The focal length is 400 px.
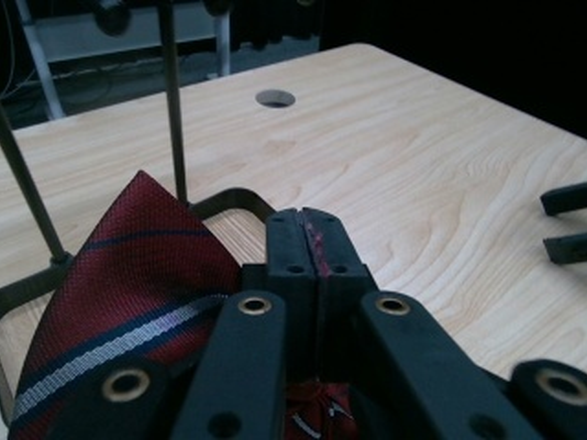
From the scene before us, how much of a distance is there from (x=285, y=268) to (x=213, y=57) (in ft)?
7.332

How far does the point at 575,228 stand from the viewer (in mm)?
371

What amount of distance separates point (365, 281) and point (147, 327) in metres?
0.049

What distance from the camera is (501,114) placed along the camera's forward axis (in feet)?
1.703

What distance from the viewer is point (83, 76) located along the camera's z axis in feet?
5.945

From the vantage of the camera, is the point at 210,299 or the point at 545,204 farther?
the point at 545,204

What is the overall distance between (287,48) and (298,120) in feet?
6.702

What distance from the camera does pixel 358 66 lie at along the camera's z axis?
59.0 cm

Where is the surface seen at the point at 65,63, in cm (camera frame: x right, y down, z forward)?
(-105.1, -72.3, 174.4)

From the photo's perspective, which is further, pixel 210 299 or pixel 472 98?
pixel 472 98

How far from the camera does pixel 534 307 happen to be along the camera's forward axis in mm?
300

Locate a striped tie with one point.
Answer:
(138, 275)

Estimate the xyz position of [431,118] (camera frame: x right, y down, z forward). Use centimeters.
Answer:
(16.6, -12.3, 49.5)

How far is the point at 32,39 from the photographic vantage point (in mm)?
1253

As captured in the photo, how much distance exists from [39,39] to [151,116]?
4.043 ft

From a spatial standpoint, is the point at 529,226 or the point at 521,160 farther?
the point at 521,160

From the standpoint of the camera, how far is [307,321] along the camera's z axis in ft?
0.281

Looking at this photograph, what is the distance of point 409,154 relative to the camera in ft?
1.415
